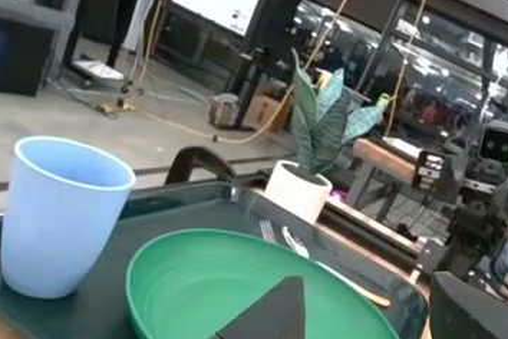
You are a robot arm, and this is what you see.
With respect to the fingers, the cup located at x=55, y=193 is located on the left.
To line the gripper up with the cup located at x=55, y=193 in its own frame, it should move 0.184 meters to the left and 0.033 meters down.
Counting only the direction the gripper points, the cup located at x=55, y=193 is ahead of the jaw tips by 0.188 meters.
